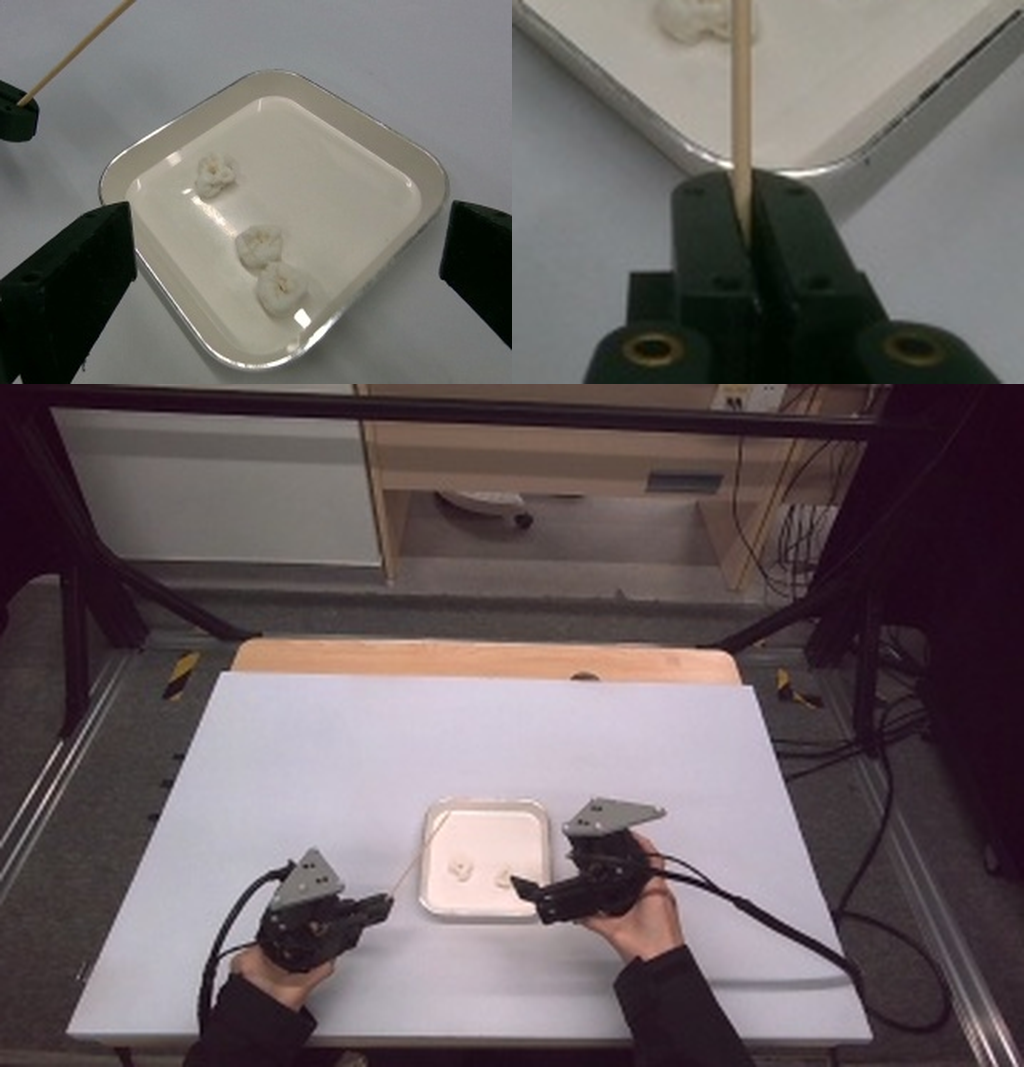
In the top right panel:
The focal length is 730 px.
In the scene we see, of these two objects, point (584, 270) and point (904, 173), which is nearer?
point (584, 270)

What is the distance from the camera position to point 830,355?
7.3cm

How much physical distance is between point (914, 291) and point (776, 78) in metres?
0.07

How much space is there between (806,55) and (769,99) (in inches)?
0.81

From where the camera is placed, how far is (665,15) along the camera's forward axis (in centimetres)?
19.3

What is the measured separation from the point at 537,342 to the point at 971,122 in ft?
0.42

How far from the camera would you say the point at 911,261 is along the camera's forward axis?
17.3 centimetres

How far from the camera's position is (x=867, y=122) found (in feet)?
0.63

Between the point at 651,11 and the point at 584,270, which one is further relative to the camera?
the point at 651,11

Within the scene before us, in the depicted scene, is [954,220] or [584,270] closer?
[584,270]

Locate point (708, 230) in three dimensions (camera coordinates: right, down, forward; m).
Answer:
(-0.007, 0.005, 0.088)

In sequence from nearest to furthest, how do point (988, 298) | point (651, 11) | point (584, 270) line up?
point (584, 270), point (988, 298), point (651, 11)

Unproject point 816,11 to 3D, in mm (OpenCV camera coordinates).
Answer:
(13, -51, 213)

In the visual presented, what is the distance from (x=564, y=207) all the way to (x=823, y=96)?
0.07m

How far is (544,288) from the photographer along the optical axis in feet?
0.48

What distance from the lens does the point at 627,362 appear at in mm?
65

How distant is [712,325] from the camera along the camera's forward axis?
0.08 metres

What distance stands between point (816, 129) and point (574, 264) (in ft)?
0.23

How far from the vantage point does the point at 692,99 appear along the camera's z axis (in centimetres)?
18.3

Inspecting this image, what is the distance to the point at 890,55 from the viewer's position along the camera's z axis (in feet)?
0.69

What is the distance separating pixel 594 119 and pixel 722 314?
0.11m

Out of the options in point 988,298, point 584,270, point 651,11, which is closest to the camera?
point 584,270

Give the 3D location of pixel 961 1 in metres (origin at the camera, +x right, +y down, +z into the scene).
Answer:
(0.057, -0.057, 0.230)
